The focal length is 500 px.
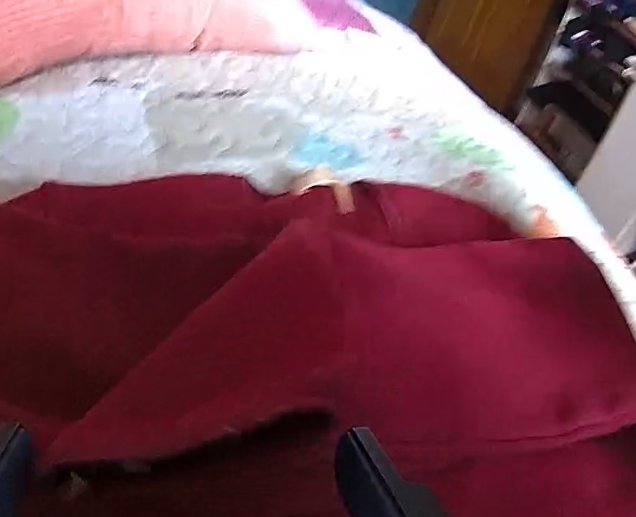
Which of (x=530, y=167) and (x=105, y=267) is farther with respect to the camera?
(x=530, y=167)

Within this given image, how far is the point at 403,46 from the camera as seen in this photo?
0.67 meters

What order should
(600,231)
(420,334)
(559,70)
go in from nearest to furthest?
(420,334), (600,231), (559,70)

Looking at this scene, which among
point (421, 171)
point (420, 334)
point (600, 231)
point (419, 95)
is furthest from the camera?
point (419, 95)

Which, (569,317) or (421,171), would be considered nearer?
(569,317)

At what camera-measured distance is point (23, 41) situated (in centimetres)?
26.6

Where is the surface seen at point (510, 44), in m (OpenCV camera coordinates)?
(1.037, -1.075, 2.214)

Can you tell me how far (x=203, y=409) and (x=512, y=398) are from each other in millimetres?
152

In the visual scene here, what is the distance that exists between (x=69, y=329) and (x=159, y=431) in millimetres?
55

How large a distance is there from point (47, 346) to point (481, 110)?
22.56 inches

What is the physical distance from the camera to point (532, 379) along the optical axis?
0.22 metres

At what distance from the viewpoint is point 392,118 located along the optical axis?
0.44 meters

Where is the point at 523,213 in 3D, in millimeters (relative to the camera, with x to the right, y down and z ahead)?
(172, -40, 382)

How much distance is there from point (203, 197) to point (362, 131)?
0.20m

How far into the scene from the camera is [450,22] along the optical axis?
2584 mm

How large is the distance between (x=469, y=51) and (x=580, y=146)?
964 mm

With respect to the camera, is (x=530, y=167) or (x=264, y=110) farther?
(x=530, y=167)

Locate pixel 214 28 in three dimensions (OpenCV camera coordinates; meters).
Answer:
(-0.080, -0.206, 0.396)

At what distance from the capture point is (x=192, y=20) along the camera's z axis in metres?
0.37

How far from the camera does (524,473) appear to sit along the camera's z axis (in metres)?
0.19

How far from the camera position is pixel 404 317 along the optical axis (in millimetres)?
215

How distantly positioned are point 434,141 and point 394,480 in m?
0.38

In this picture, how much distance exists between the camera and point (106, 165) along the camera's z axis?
258mm
